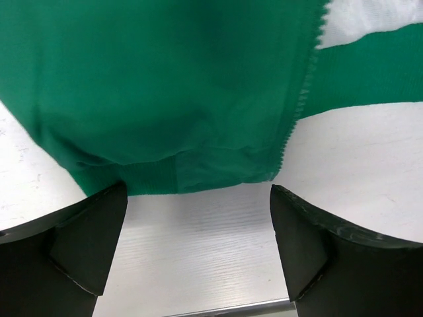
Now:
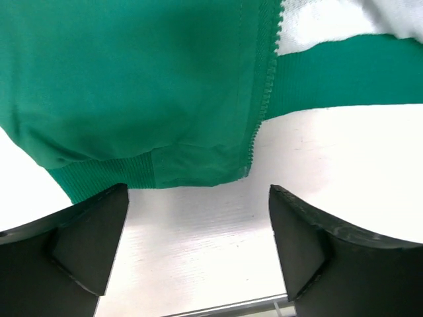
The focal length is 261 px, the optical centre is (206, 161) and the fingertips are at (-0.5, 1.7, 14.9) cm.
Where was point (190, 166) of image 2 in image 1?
[214, 170]
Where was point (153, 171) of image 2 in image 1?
[176, 175]
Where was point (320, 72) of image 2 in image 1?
[366, 67]
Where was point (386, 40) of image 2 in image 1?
out of view
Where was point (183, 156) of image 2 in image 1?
[208, 160]
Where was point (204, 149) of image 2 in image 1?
[231, 151]
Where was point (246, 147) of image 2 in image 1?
[277, 149]
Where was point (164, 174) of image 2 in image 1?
[186, 179]
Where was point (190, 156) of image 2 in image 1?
[216, 159]
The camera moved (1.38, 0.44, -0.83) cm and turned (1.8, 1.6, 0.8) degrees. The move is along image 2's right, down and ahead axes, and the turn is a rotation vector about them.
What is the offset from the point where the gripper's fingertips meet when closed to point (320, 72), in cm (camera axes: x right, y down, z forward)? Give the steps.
In image 1: (366, 67)
Lens distortion: small
Corrected for the turn = (366, 67) rotated by (-1.8, -1.6, -0.8) degrees = (353, 76)
Disparity in x = 353 - 320 = 33 px
Pixels from centre = 353 - 206 = 147 px
Depth = (focal length * move right - pixels from centre * move ahead) / disparity = (261 * 1.38 - 147 * (-0.83)) / 33 = (360.18 - (-122.01)) / 33 = 482.19 / 33 = 14.6 cm
Right of the camera = (x - centre x) * depth / focal length = (320 - 206) * 14.6 / 261 = 6.4 cm
Down from the camera = (y - centre y) * depth / focal length = (72 - 161) * 14.6 / 261 = -5.0 cm
From the fingertips = (right, down, depth) - fingertips = (6.4, -5.0, 14.6) - (-0.5, 1.7, 14.9) = (6.9, -6.7, -0.3) cm
Between the fingers? no
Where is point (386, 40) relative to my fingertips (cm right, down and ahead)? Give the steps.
In image 1: out of view, so can't triangulate
Depth ≈ 13.0 cm
Right of the camera ≈ 9.1 cm
Down from the camera ≈ -6.1 cm
From the fingertips = (right, down, depth) - fingertips = (9.1, -6.1, 13.0) - (-0.5, 1.7, 14.9) = (9.6, -7.8, -1.9) cm
Between the fingers? no
